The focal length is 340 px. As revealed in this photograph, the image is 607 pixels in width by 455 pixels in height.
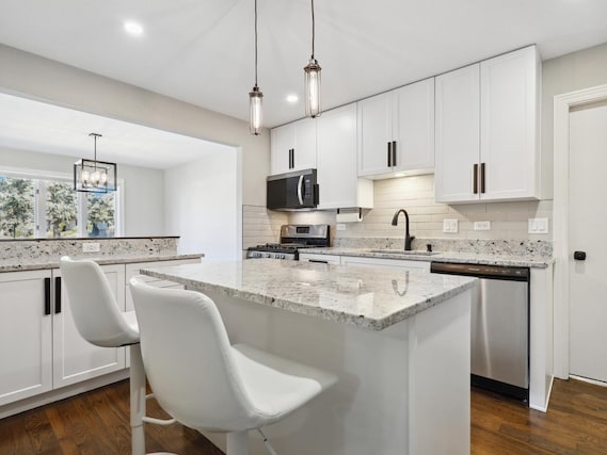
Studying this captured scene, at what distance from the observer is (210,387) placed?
2.53 ft

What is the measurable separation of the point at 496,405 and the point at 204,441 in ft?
5.84

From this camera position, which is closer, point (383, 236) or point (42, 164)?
point (383, 236)

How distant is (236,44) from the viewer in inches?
92.0

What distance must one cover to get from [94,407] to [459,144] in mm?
3211

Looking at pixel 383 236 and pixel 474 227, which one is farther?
pixel 383 236

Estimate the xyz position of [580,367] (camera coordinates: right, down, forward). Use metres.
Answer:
(2.04, 1.03, 2.51)

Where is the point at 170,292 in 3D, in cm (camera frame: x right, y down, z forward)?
(-31, 15, 77)

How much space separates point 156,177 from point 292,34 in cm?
559

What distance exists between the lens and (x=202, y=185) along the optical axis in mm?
5903

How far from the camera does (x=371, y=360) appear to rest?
1.12 meters

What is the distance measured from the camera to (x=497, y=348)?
2.24 metres

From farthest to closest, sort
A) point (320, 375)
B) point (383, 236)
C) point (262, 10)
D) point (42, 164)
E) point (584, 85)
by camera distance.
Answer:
point (42, 164)
point (383, 236)
point (584, 85)
point (262, 10)
point (320, 375)

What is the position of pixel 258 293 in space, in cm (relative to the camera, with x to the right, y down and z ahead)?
(-14, 20, 101)

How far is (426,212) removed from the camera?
323 cm

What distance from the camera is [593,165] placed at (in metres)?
2.47

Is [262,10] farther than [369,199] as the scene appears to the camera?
No

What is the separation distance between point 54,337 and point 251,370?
5.92ft

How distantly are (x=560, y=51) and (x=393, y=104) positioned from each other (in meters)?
1.23

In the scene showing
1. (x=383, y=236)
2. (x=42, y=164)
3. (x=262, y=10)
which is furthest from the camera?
(x=42, y=164)

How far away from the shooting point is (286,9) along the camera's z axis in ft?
6.47

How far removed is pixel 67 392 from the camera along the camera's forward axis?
2245mm

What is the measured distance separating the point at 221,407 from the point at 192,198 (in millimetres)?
5797
